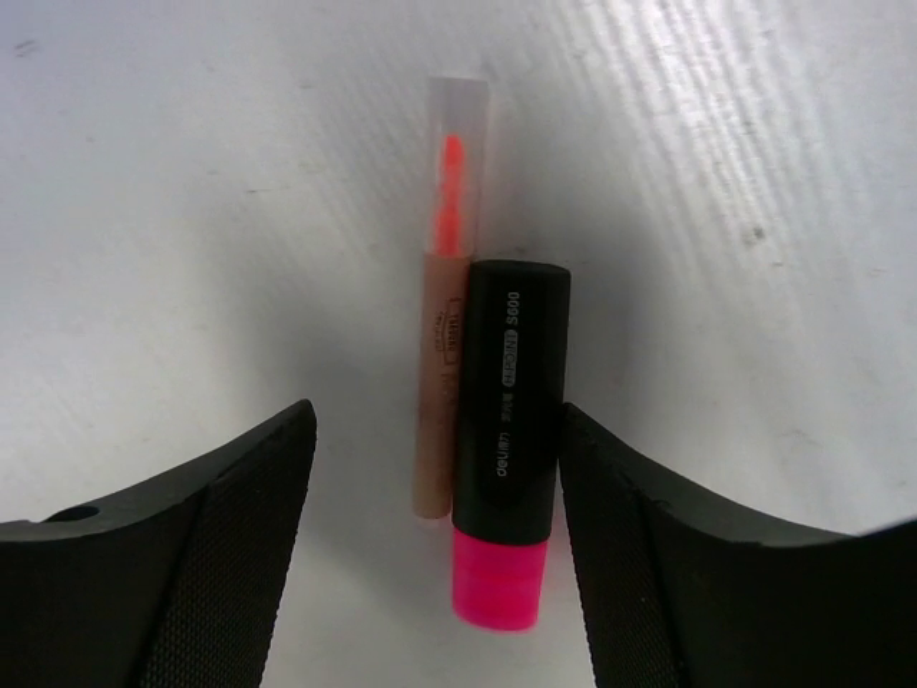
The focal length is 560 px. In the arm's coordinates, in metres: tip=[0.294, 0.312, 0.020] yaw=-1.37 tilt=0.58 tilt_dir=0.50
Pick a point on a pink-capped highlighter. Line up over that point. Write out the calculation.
Pink-capped highlighter: pixel (505, 430)
Where the gripper would land: (435, 414)
Offset right in the image ≈ 0.019 m
Offset up in the image ≈ 0.001 m
Image right, in the arm's axes = (cos(yaw), sin(yaw)) = (cos(-1.37), sin(-1.37)) = (0.199, -0.980)
Image up, in the arm's axes = (-sin(yaw), cos(yaw)) = (0.980, 0.199)
Move = offset right * image right + offset up * image up = 0.019 * (0.199, -0.980) + 0.001 * (0.980, 0.199) = (0.005, -0.018) m
Goal = tip + move = (0.294, 0.312) + (0.005, -0.018) = (0.299, 0.294) m
Length of the move = sqrt(0.005^2 + (-0.018)^2) = 0.019 m
Lined up before moving (within 0.02 m)? 0.019 < 0.02, so yes
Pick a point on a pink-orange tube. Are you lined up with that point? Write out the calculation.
Pink-orange tube: pixel (437, 387)
Where the gripper would land: (435, 414)
Offset right in the image ≈ 0.000 m
Offset up in the image ≈ 0.007 m
Image right, in the arm's axes = (cos(yaw), sin(yaw)) = (cos(-1.37), sin(-1.37)) = (0.199, -0.980)
Image up, in the arm's axes = (-sin(yaw), cos(yaw)) = (0.980, 0.199)
Move = offset right * image right + offset up * image up = 0.000 * (0.199, -0.980) + 0.007 * (0.980, 0.199) = (0.007, 0.001) m
Goal = tip + move = (0.294, 0.312) + (0.007, 0.001) = (0.301, 0.313) m
Length of the move = sqrt(0.007^2 + 0.001^2) = 0.007 m
Lined up (within 0.02 m)? 0.007 < 0.02, so yes
